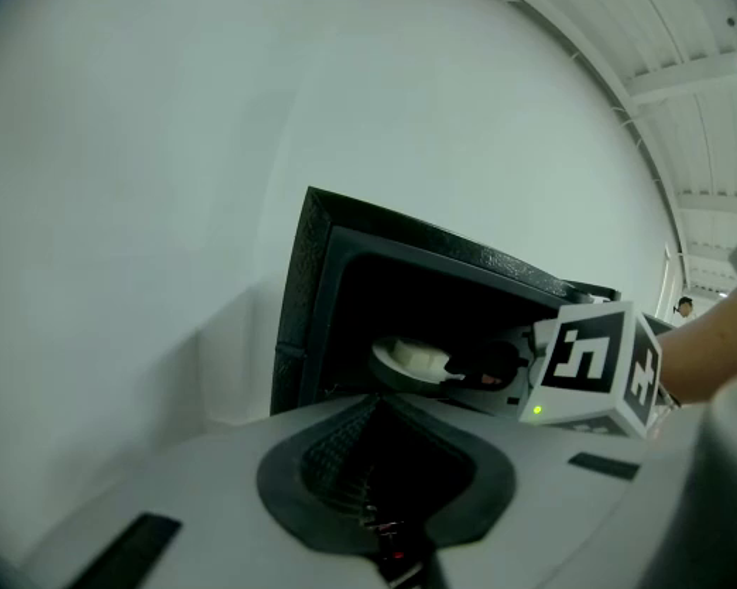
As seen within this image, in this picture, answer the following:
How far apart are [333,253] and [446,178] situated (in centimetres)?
67.7

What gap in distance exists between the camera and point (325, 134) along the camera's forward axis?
0.54 metres

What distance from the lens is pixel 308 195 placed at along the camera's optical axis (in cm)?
12.7

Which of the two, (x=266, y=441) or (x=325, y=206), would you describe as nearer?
(x=266, y=441)

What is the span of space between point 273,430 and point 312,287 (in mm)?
89

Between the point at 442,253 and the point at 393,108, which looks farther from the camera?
the point at 393,108

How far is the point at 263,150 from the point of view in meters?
0.51

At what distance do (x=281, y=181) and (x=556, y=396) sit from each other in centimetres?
69.9

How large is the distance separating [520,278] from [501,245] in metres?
0.68

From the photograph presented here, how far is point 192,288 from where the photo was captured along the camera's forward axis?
536mm

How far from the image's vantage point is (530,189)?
0.70m

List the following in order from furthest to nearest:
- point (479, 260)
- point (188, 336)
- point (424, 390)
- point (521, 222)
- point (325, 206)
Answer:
point (521, 222)
point (188, 336)
point (424, 390)
point (479, 260)
point (325, 206)

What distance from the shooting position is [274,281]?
59.4 centimetres

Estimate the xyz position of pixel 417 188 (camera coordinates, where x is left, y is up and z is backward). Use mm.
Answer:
(-152, 338, -624)

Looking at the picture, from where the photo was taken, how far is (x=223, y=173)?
49.6 centimetres

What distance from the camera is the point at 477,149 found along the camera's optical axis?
24.84 inches

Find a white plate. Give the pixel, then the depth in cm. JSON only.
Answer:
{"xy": [408, 355], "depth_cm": 29.4}

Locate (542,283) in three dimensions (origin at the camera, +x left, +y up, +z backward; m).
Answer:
(-0.184, 0.011, -0.185)
